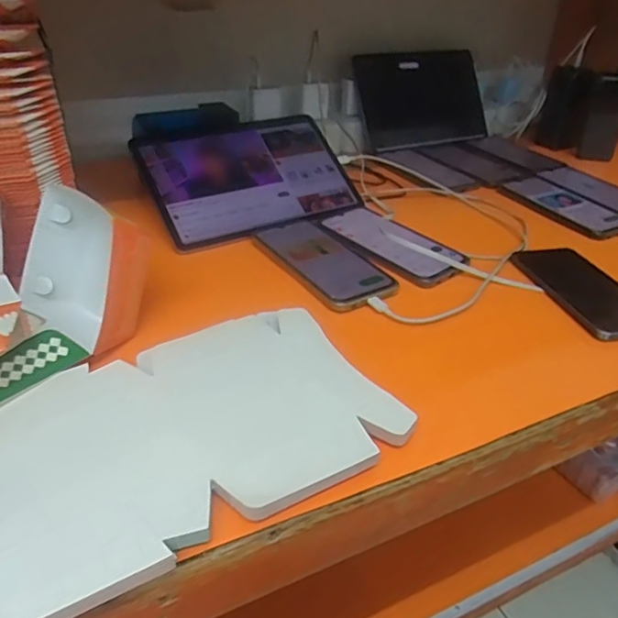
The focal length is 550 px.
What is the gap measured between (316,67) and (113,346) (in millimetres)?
590

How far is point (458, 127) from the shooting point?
936 millimetres

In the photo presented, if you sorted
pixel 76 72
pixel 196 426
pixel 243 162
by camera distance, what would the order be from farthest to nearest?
pixel 76 72
pixel 243 162
pixel 196 426

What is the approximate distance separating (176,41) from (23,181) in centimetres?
38.0

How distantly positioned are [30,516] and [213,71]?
66.4 cm

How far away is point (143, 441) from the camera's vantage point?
358 mm

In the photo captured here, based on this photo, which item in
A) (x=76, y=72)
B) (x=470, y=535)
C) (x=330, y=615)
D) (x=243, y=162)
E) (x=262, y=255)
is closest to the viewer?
(x=262, y=255)

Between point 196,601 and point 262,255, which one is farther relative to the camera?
point 262,255

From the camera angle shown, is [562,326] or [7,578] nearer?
[7,578]

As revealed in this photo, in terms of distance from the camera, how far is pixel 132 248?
43.0 centimetres

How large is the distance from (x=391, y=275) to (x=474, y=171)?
1.195 feet

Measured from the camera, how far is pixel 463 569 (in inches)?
41.52

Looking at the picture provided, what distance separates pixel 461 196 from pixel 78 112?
550 mm

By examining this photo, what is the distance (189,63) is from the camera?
79.0 centimetres

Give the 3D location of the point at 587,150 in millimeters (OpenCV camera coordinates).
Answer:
(465, -264, 918)

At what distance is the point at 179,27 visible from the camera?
76.4 cm

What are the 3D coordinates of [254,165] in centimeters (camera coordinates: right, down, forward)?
(-6.6, -17.4, 66.6)

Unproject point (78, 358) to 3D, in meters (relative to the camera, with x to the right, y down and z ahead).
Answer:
(-0.176, 0.038, 0.419)

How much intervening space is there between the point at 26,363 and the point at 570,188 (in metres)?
0.697

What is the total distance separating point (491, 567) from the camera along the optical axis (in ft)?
3.505

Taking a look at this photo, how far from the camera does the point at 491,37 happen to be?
94.8cm

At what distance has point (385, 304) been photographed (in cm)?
51.5
